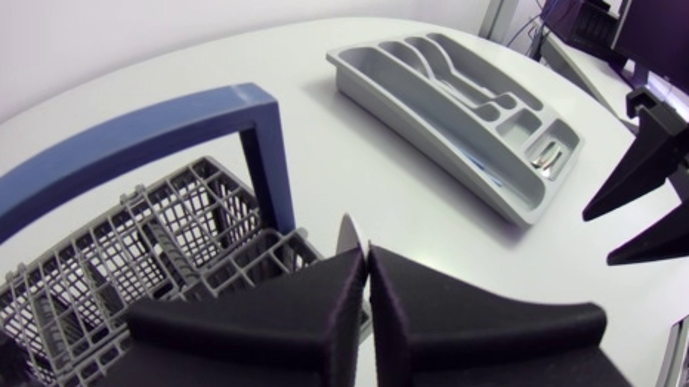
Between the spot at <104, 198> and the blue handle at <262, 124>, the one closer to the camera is the blue handle at <262, 124>.
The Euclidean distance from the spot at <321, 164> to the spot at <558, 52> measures 1.12 metres.
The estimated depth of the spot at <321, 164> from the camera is 0.38 metres.
